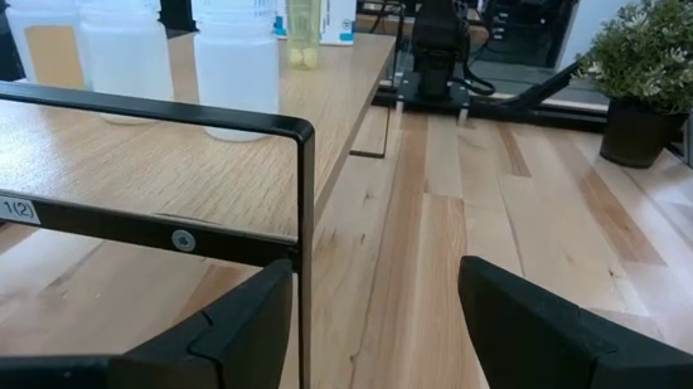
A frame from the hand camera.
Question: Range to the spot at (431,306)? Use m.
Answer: about 0.303 m

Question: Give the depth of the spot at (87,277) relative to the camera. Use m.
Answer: about 0.301 m

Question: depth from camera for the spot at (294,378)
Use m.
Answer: about 0.242 m

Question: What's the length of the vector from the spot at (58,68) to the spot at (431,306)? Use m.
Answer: about 0.270 m

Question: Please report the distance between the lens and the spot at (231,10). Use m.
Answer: about 0.146 m

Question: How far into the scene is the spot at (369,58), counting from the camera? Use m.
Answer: about 0.338 m

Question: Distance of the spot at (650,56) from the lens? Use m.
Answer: about 0.487 m

